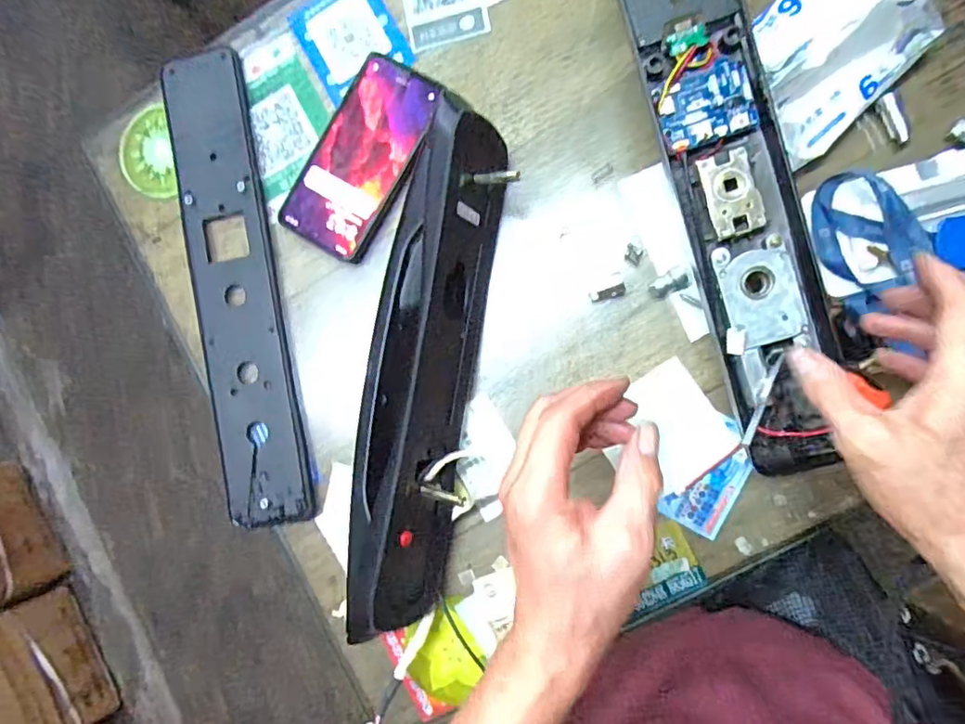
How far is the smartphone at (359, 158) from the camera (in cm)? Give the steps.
Edges: (412, 69), (314, 245)
Actual size across the line of sight ≈ 16.5 cm
Size in pixels = √((412 − 314)² + (245 − 69)²) = 201 px
Focal length ≈ 580 px
Distance = focal length × actual size ÷ size in pixels = 580 × 16.5 ÷ 201 = 47.6 cm
